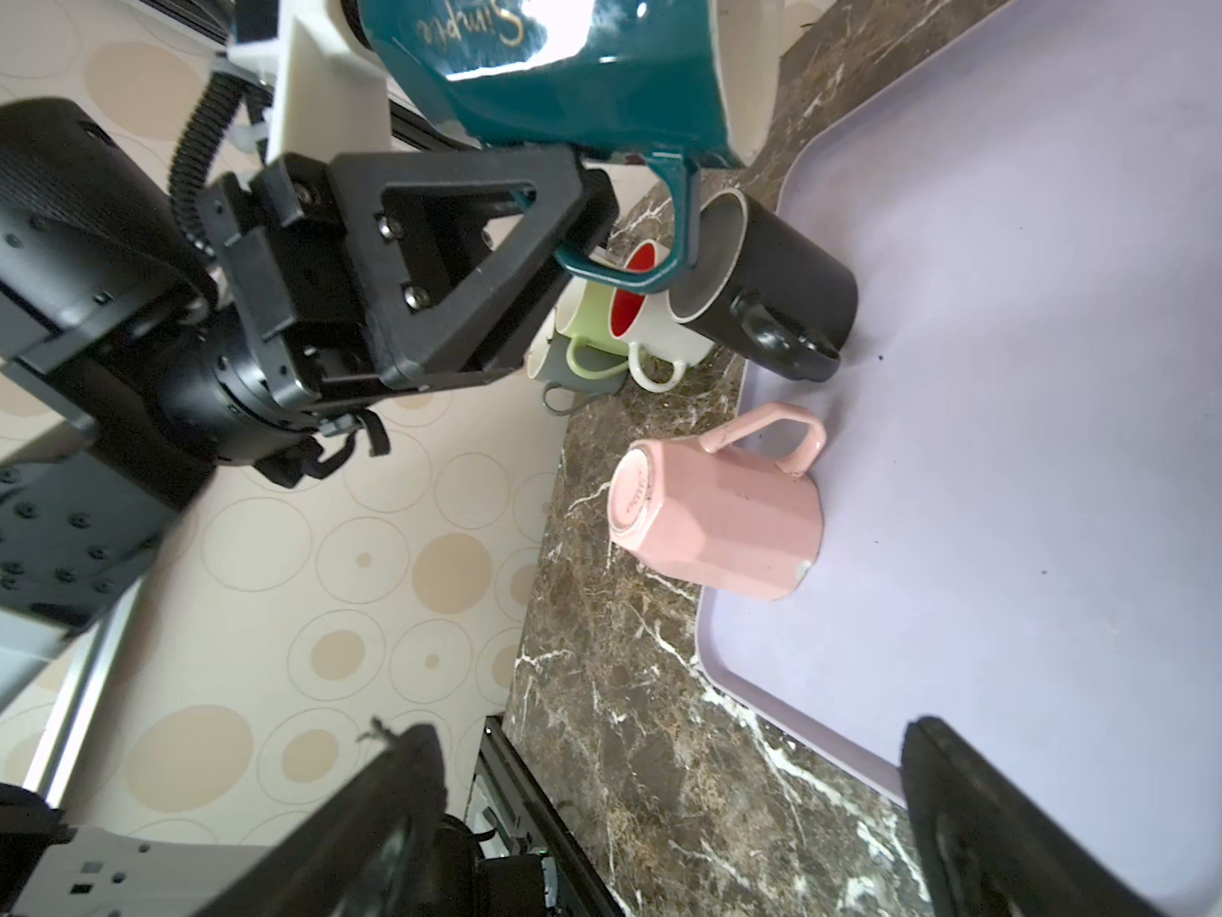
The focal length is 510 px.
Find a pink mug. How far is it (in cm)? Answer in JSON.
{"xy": [710, 510], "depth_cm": 26.6}
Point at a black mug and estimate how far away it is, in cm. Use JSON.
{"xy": [766, 297], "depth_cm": 29.1}
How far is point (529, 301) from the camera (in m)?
0.182
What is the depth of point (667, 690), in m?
0.398
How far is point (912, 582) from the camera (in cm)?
25.2
